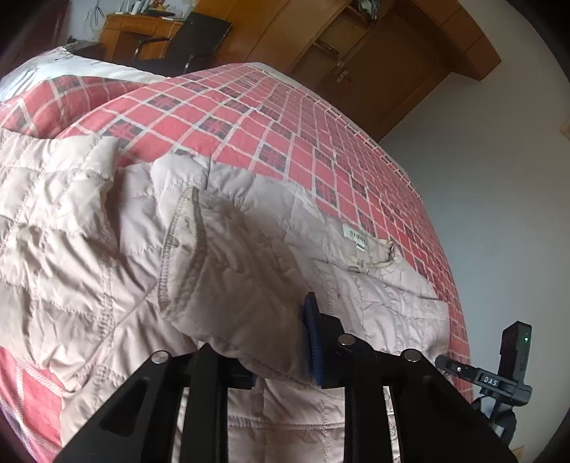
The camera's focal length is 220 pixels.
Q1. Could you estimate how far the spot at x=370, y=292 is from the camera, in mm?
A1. About 224 mm

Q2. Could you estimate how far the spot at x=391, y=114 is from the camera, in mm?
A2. About 1989 mm

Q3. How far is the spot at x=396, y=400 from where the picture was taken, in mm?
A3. About 54 mm

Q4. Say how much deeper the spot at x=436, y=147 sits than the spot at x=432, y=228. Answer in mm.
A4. About 665 mm

